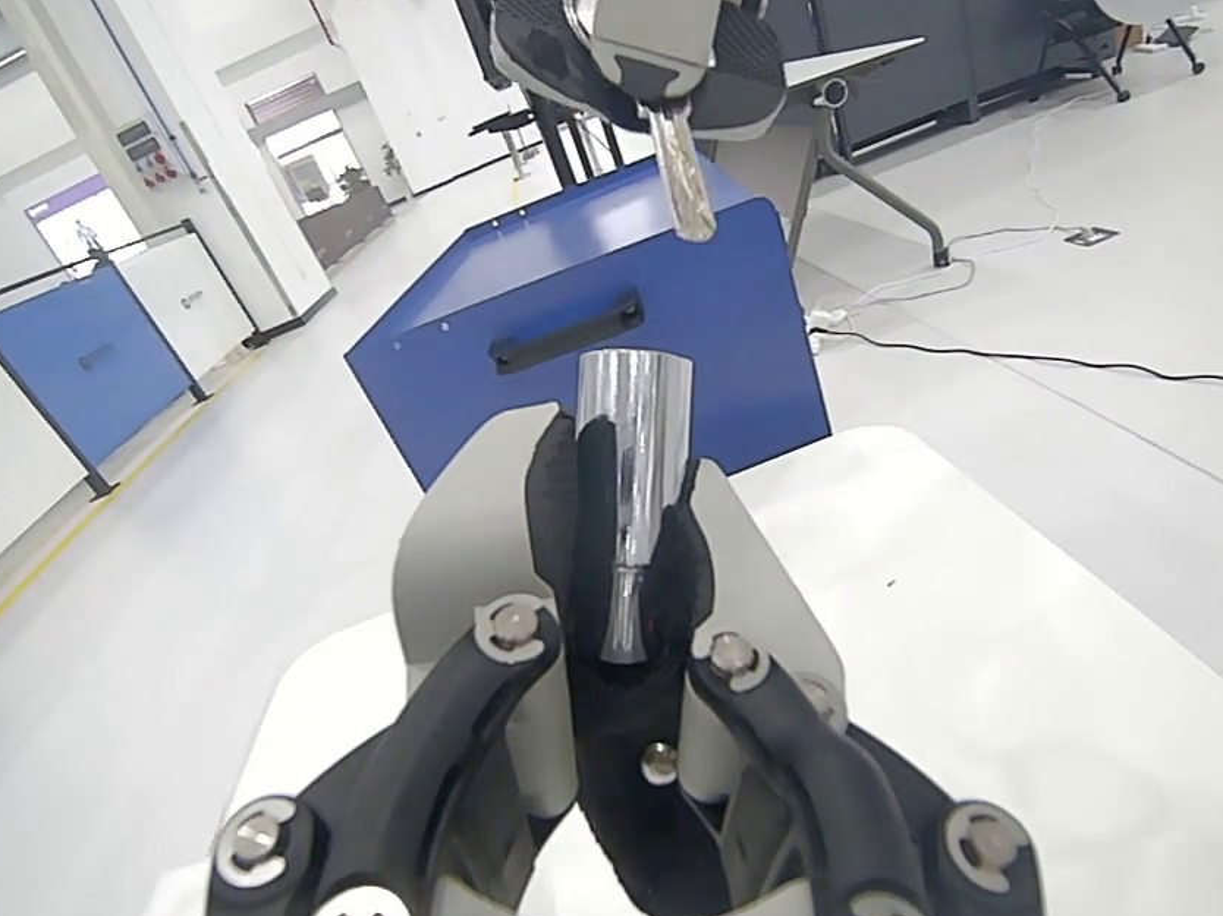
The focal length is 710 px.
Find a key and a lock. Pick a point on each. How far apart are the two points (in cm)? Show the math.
Key: at (681, 188), depth ≈ 12.8 cm
Lock: at (631, 412), depth ≈ 11.7 cm
Gap across the image ≈ 4.3 cm
Depth gap = 12.8 - 11.7 = 1.1 cm
Straight-line distance = √(gap across the image² + depth gap²) = √(4.3² + 1.1²) = 4.4 cm
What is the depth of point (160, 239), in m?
5.307
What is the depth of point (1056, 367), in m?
1.718
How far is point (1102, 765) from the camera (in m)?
0.315
